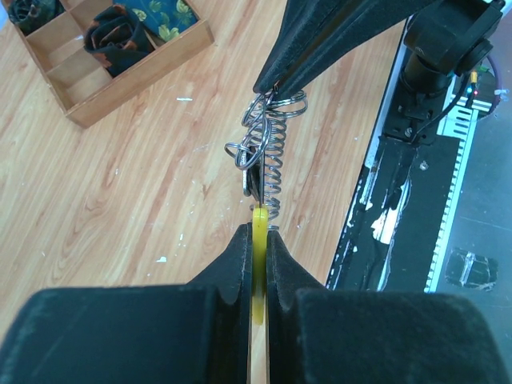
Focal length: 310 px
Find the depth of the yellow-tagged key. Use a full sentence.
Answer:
As far as I can tell, the yellow-tagged key is 4.8 inches from the camera.
